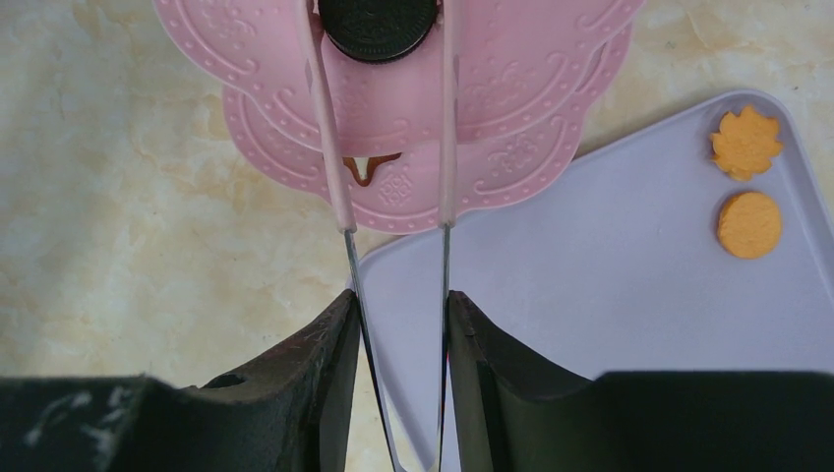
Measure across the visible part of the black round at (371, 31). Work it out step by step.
Actual span: about 3.9 cm
Edges: (327, 31), (428, 31)
Span in pixels = 428 - 327 = 101 px
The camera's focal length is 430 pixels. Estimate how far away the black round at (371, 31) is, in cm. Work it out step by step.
Distance = focal length * actual span / span in pixels = 430 * 3.9 / 101 = 16.6 cm
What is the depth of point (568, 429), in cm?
4.4
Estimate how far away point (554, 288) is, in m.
0.288
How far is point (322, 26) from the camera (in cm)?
16.6
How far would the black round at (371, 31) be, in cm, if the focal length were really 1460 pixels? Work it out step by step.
Distance = focal length * actual span / span in pixels = 1460 * 3.9 / 101 = 56.4 cm
